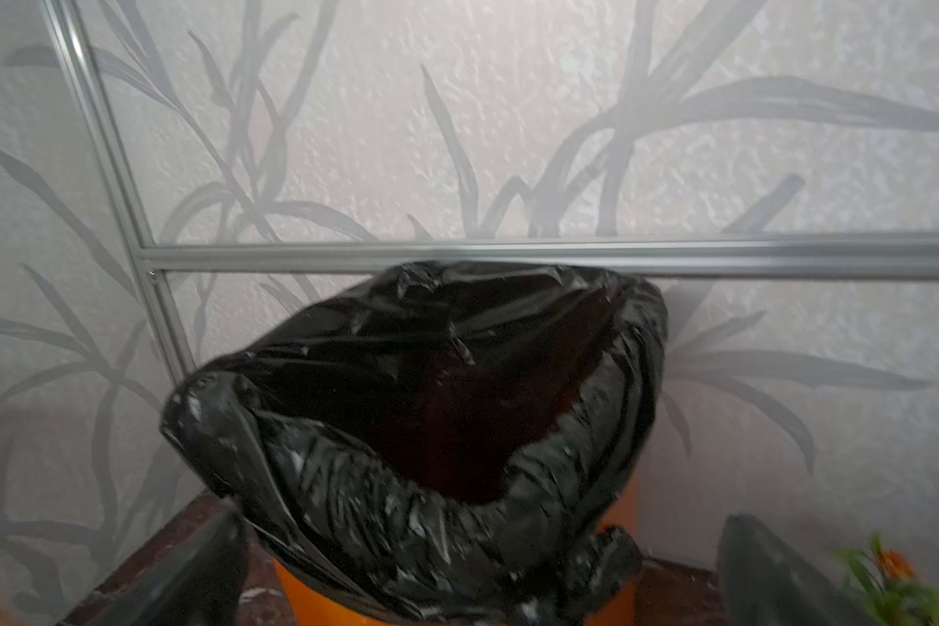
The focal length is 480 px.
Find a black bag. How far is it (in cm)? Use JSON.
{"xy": [420, 435], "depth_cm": 53.9}
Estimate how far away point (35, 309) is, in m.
0.69
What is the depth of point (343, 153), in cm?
62.8
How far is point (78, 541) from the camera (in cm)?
73.5
